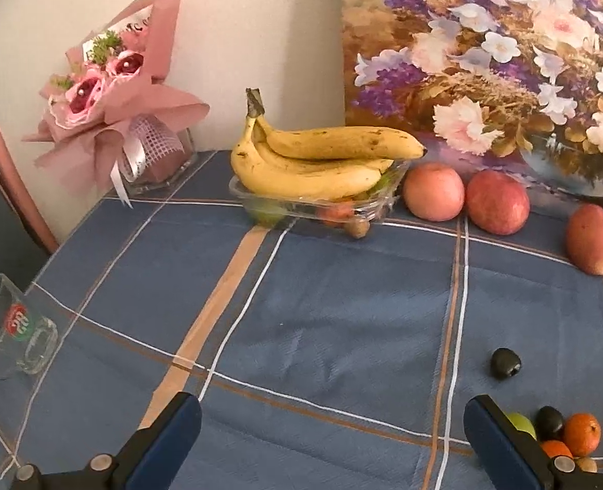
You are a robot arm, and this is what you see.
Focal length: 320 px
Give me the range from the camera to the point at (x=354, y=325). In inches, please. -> approx. 10.1 inches
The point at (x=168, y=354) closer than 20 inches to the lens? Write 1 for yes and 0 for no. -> 1
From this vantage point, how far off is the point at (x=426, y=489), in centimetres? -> approx. 15.1 centimetres
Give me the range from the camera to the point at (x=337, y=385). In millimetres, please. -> approx. 220 millimetres
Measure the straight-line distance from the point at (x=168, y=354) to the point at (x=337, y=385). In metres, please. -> approx. 0.158 metres
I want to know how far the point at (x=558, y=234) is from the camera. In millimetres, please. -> approx. 297 millimetres
